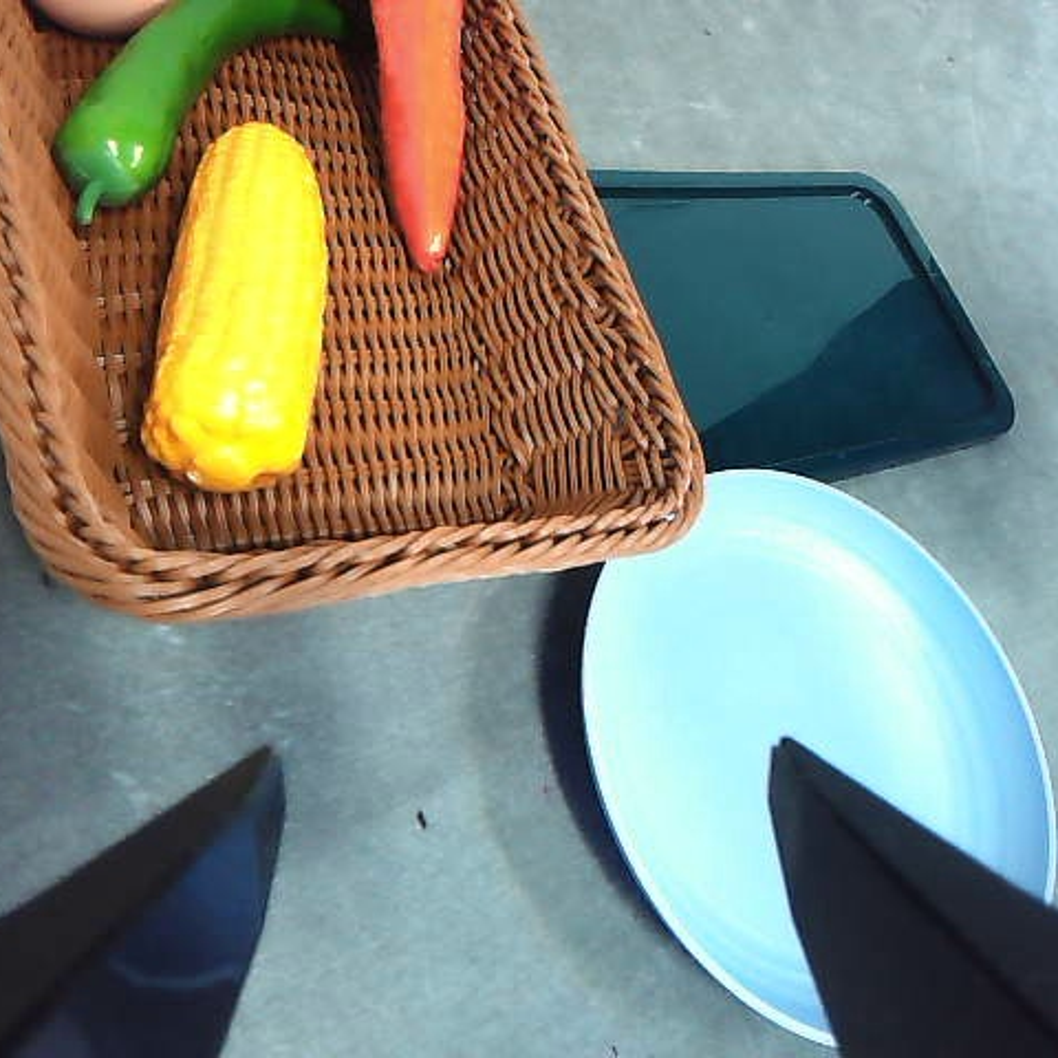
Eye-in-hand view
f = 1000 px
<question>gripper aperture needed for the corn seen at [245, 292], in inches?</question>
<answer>1.7 in.</answer>
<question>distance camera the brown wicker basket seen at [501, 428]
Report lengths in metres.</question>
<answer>0.359 m.</answer>
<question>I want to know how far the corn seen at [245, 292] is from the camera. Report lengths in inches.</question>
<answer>11.2 in.</answer>
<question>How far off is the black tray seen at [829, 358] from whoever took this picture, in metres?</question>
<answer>0.479 m.</answer>
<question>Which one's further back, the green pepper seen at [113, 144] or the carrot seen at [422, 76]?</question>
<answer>The carrot.</answer>
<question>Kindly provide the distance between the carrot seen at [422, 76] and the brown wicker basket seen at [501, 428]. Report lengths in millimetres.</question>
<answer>133 mm.</answer>
